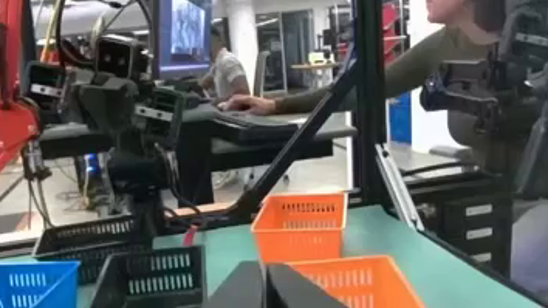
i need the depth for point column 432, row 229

0.877 meters

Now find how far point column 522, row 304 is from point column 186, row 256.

0.399 meters

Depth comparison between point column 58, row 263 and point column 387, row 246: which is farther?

point column 387, row 246

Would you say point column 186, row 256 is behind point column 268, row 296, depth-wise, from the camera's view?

yes

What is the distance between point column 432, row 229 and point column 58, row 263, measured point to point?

0.606 meters

